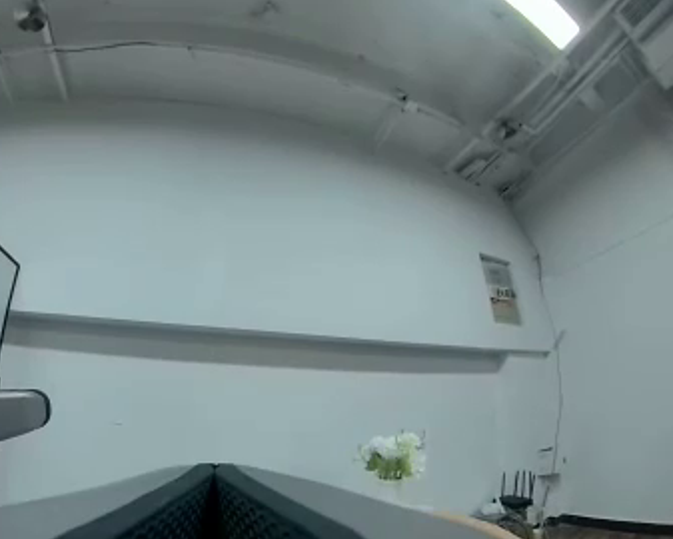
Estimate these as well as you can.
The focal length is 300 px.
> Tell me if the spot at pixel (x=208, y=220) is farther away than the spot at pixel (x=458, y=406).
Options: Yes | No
No
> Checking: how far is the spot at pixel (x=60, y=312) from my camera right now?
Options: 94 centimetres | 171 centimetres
94 centimetres
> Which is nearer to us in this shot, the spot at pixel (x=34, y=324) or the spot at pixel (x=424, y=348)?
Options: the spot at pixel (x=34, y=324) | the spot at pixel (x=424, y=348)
the spot at pixel (x=34, y=324)
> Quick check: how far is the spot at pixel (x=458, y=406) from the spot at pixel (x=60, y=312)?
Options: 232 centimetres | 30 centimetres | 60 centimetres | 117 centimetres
232 centimetres
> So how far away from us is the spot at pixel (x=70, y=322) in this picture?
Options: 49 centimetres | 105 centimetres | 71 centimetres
105 centimetres
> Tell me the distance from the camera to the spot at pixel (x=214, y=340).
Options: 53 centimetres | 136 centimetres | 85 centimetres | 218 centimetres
136 centimetres
